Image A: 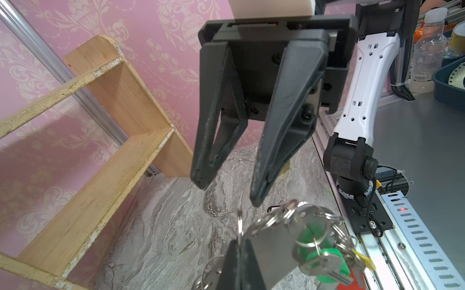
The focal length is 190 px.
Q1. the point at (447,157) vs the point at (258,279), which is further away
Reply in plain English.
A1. Ranking the point at (447,157) and the point at (258,279) by depth, the farther comes out as the point at (447,157).

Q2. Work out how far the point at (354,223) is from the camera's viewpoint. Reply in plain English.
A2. From where the picture was taken, the point at (354,223) is about 38.5 centimeters away.

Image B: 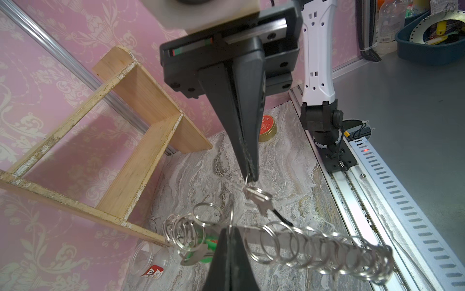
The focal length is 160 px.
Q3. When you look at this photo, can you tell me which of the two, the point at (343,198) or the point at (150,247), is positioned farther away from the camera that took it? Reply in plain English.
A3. Of the point at (343,198) and the point at (150,247), the one farther from the camera is the point at (150,247).

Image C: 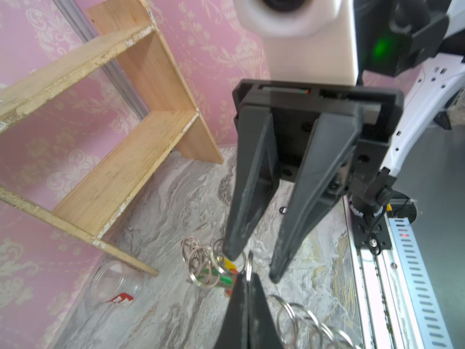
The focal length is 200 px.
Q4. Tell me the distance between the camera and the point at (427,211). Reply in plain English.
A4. The point at (427,211) has a depth from the camera of 41.0 centimeters.

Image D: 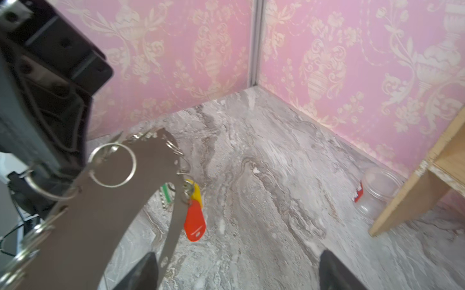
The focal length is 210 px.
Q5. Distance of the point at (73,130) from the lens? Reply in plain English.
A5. The camera sees the point at (73,130) at a depth of 13.4 centimeters.

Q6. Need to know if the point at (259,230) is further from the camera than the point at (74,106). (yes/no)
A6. Yes

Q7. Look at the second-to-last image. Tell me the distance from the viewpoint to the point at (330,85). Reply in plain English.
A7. The camera is separated from the point at (330,85) by 10.9 centimeters.

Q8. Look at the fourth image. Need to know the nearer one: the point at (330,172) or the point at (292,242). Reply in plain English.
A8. Of the point at (292,242) and the point at (330,172), the one nearer the lens is the point at (292,242).

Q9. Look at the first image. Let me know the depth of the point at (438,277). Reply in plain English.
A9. The point at (438,277) appears at a camera distance of 29.0 centimeters.

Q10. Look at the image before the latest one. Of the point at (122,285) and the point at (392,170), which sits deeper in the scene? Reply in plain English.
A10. Of the point at (122,285) and the point at (392,170), the camera is farther from the point at (122,285).

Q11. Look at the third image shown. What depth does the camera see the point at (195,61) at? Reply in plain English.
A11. The point at (195,61) lies at roughly 63.3 centimeters from the camera.

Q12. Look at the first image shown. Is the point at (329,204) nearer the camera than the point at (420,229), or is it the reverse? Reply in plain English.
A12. Between the point at (420,229) and the point at (329,204), the nearer to the camera turns out to be the point at (420,229).

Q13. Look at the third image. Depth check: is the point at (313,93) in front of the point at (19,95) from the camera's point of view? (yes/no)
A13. Yes

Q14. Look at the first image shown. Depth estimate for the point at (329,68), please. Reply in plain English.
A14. The point at (329,68) has a depth from the camera of 11.2 centimeters.

